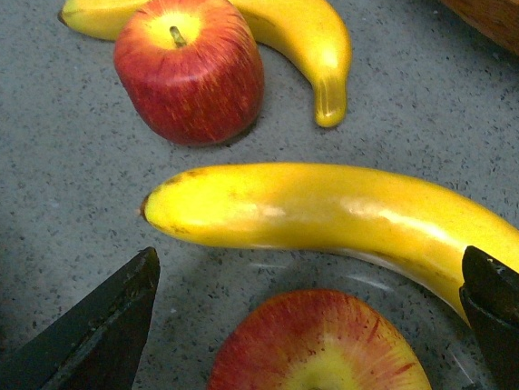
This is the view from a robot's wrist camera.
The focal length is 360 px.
<question>Estimate the straight-line distance from the gripper tips to the banana at (x=288, y=16). I need it in centimeters.</question>
<answer>14.7 cm</answer>
